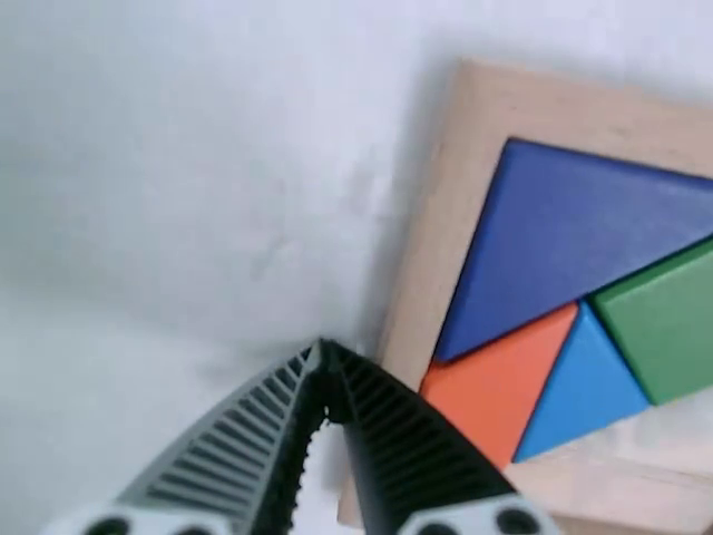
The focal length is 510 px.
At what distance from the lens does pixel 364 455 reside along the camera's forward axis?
9.5 centimetres

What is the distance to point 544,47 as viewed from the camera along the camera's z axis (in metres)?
0.089

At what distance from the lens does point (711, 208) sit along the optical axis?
3.82 inches

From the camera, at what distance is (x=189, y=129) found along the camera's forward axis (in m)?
0.096

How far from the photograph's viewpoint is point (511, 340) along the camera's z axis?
0.376 feet

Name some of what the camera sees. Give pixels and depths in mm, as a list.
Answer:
- dark blue triangle (558,233): 101 mm
- light blue triangle (586,385): 118 mm

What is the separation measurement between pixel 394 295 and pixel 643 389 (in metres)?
0.062

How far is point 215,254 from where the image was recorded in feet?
0.363

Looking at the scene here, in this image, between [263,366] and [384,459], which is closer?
[384,459]

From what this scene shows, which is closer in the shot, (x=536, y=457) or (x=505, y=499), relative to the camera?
(x=505, y=499)

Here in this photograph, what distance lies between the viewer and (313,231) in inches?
4.26

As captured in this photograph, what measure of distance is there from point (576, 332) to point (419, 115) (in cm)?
5.8

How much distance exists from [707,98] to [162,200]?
0.107 m

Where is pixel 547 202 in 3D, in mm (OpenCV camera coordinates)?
(39, -11, 98)

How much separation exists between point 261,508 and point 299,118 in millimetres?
68

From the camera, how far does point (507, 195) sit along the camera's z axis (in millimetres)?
98

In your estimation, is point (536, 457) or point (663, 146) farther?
point (536, 457)

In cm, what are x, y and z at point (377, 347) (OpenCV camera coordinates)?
(0.8, 2.1, 12.6)
